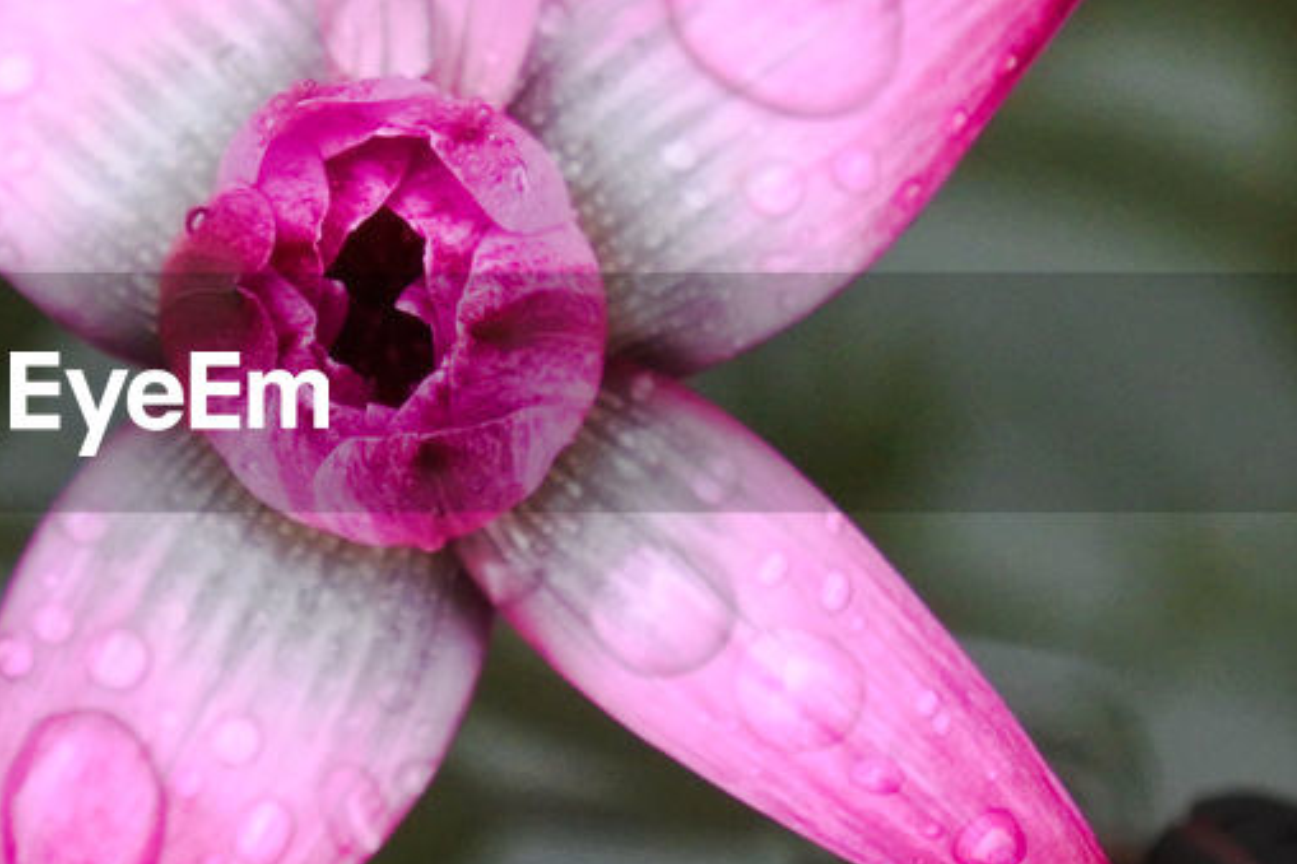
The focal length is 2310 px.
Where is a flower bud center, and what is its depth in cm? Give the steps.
Location: (393, 307)
Edges: (317, 82), (467, 528)
Size in pixels = sqrt((467 - 317)^2 + (528 - 82)^2) = 471 px
Real size ≈ 2.8 cm
Distance from the camera = focal length * real size / size in pixels = 2310 * 2.8 / 471 = 13.7 cm
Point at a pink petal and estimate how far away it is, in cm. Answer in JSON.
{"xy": [151, 804], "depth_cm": 14.5}
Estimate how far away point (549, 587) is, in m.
0.154
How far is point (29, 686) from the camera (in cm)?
14.7
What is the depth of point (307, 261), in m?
0.134
